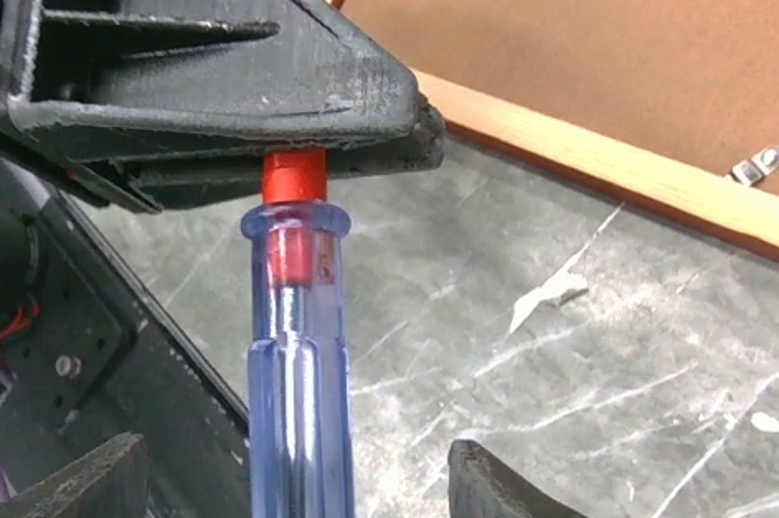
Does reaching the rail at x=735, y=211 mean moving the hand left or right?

right

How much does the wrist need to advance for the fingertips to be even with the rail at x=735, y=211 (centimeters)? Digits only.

10.0

